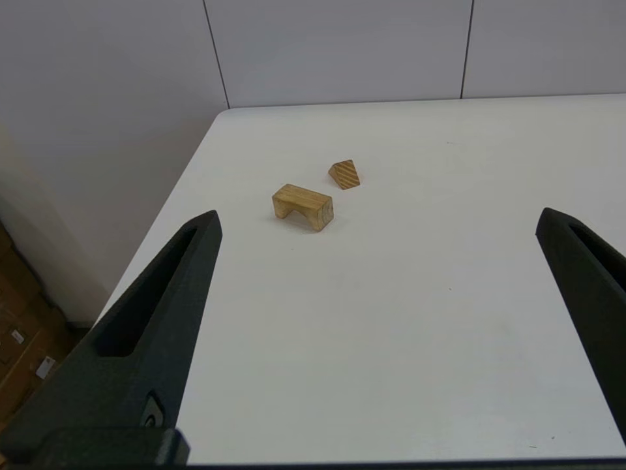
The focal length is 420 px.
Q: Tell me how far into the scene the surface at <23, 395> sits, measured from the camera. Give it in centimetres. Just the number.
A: 109.3
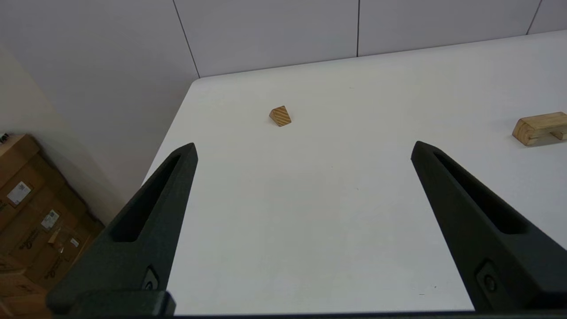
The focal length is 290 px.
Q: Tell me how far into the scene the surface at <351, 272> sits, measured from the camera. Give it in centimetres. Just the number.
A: 29.9
